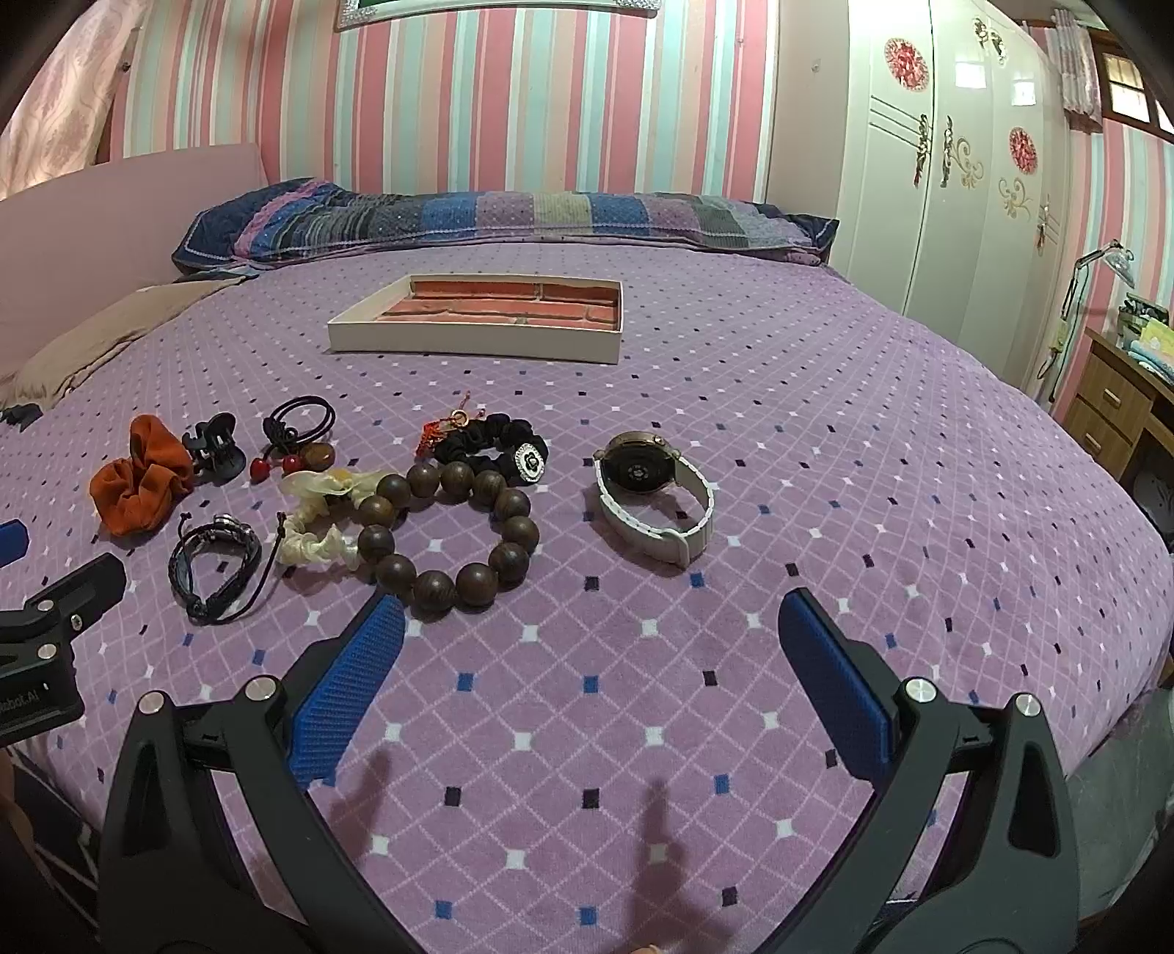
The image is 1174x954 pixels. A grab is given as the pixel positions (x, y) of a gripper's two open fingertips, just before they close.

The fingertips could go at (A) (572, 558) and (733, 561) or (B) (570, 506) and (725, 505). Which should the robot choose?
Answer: B

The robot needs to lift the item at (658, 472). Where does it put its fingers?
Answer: [[580, 511], [718, 506]]

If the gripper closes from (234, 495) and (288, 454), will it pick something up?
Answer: No

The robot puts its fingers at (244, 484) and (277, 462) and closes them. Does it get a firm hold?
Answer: Yes

